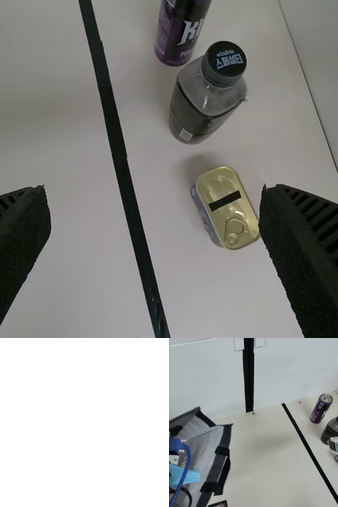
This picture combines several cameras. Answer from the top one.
Q1. how wide the tin seen at (228, 210) is? (in centimeters)
A1. 6.2 cm

Q2. I want to know how far the tin seen at (228, 210) is from the camera. (in centimeters)
A2. 37.7 cm

Q3. How long would the tin seen at (228, 210) be if I held it up to a ruler? (in centimeters)
A3. 10.1 cm

